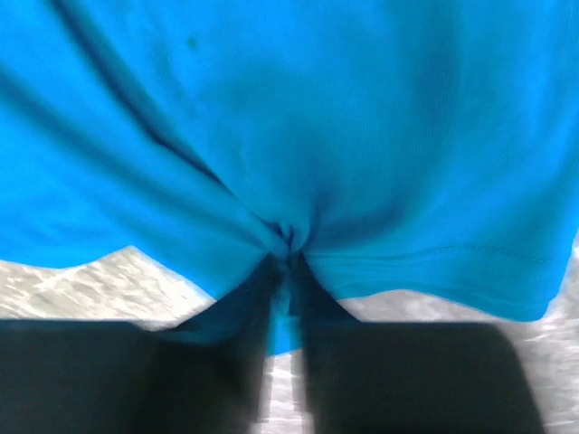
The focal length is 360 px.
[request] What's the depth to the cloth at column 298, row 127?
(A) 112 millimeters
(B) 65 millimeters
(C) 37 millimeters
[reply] A
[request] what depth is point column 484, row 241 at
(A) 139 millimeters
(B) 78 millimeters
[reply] A
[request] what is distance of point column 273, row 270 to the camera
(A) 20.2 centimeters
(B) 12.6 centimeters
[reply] B
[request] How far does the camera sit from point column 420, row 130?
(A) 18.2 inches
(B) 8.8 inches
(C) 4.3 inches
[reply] C
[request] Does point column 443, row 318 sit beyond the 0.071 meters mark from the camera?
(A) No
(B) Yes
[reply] B
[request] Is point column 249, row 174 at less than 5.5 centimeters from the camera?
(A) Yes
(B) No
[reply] B
